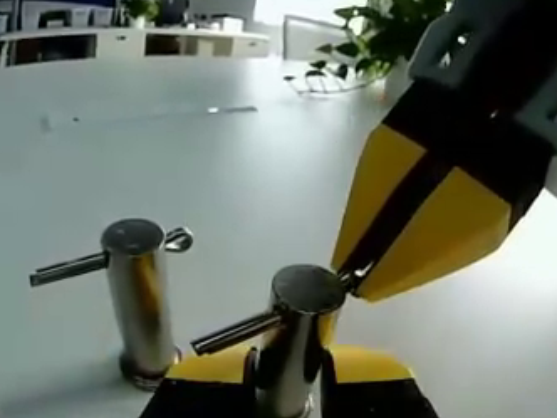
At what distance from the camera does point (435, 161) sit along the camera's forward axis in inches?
3.91

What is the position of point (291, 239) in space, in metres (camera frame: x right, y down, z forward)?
(0.008, 0.019, 0.225)

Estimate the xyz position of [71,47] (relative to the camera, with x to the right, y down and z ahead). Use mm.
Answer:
(-2537, -1927, 3471)

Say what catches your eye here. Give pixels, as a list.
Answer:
- cotter pin [232,331]

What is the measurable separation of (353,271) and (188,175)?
0.679 ft

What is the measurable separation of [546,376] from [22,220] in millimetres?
325

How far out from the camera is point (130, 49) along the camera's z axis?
229.6 centimetres

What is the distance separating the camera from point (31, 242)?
6.83 inches

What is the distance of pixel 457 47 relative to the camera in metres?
0.107

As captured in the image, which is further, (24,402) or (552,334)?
(552,334)

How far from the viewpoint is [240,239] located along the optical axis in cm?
21.7

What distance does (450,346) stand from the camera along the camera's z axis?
0.516 feet

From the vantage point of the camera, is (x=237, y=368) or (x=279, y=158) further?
(x=279, y=158)

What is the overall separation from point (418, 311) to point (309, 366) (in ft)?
0.348

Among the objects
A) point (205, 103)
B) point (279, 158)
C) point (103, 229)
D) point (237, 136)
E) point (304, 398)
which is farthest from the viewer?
point (205, 103)

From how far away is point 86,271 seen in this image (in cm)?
8.9

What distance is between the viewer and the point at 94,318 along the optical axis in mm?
141

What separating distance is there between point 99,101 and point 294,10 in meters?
3.491
